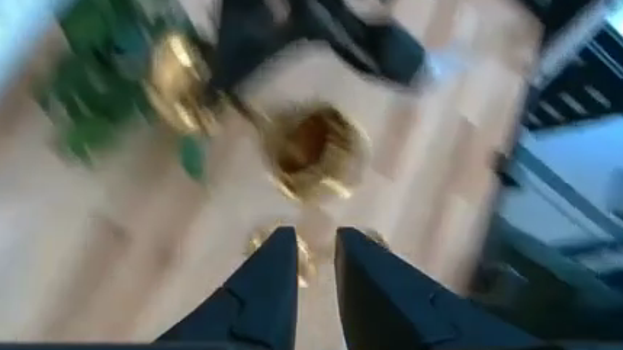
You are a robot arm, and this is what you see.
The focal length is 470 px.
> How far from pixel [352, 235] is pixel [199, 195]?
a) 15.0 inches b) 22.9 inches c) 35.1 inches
a
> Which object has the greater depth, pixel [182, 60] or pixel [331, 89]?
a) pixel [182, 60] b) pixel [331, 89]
b
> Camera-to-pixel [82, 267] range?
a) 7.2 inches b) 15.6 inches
b
